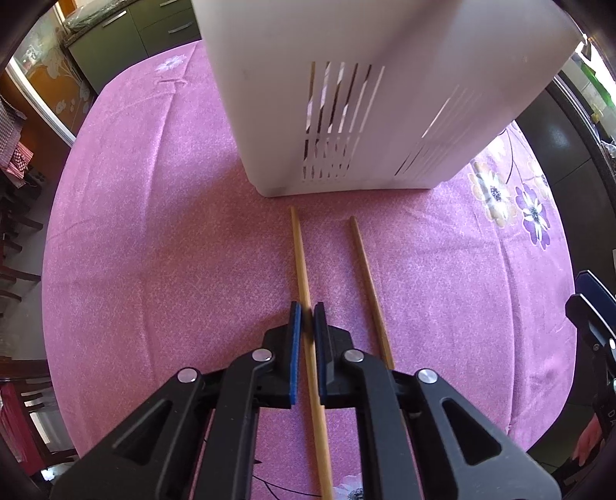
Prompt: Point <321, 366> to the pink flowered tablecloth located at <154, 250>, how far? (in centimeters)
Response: Straight line: 12.7cm.

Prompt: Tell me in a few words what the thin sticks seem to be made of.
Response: Wood or bamboo

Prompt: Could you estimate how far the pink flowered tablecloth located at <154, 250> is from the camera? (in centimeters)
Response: I'd say 13.4cm.

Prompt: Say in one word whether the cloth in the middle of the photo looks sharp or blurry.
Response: Sharp

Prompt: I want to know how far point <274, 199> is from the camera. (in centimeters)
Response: It's roughly 14.6cm from the lens.

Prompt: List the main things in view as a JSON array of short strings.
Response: ["white slotted container", "two thin sticks", "pink tablecloth", "black gripper jaws", "green drawers", "chairs"]

